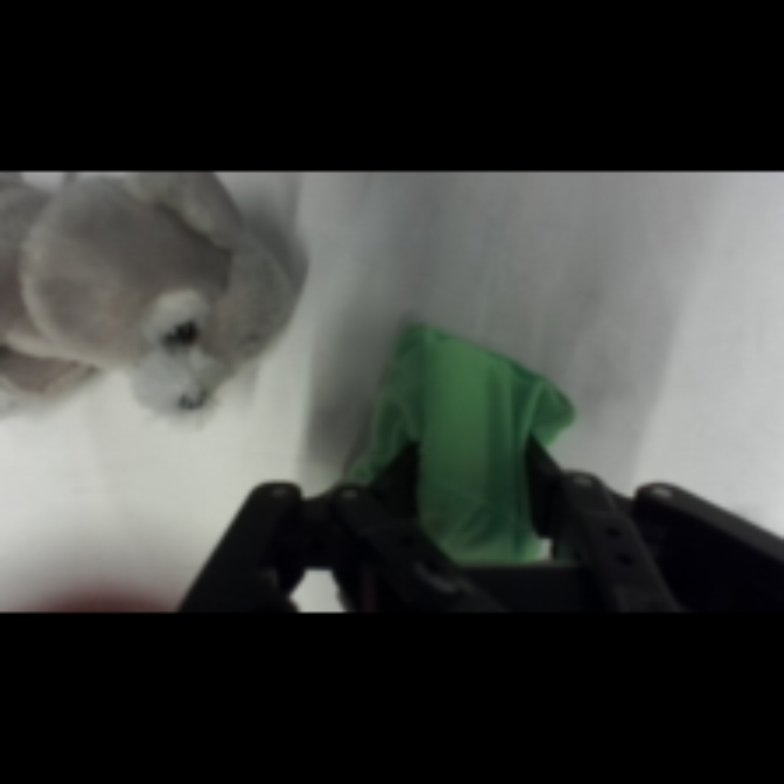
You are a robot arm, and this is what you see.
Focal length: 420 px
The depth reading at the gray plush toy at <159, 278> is 4 in.
